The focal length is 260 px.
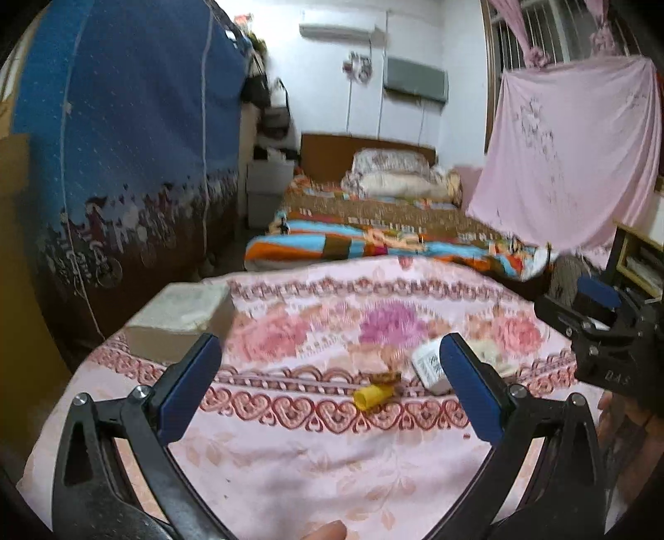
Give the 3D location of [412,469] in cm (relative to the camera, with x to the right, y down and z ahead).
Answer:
(5.3, 12.7, 11.4)

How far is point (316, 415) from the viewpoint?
0.512 feet

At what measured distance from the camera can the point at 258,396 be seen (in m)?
0.168

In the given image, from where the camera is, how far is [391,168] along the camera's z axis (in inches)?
78.97

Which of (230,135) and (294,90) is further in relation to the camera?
(294,90)

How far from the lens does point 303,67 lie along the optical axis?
6.654 ft

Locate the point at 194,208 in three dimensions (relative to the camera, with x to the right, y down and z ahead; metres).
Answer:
(-0.599, -0.255, 1.023)

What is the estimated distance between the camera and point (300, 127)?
2302 millimetres

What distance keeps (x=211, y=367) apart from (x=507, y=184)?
1.871 m

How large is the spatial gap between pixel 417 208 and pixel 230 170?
128.4 centimetres

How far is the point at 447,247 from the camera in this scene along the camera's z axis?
914 mm

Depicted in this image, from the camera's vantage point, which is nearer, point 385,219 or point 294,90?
point 385,219

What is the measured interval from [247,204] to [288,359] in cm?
210.2

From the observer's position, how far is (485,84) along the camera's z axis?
1413mm

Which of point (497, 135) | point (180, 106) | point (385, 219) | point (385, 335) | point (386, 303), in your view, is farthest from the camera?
point (497, 135)

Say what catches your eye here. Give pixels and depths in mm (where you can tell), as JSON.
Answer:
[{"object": "small yellow tube", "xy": [371, 395], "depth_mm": 159}, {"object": "blue fabric wardrobe", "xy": [124, 145], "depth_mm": 499}, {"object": "white printed packet", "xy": [431, 366], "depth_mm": 181}, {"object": "grey-white box", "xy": [182, 320], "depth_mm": 202}, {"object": "striped blanket", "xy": [373, 241]}, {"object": "pink floral cloth", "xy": [290, 457], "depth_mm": 124}]

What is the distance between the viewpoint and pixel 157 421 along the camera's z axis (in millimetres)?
52

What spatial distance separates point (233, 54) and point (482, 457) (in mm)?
1881
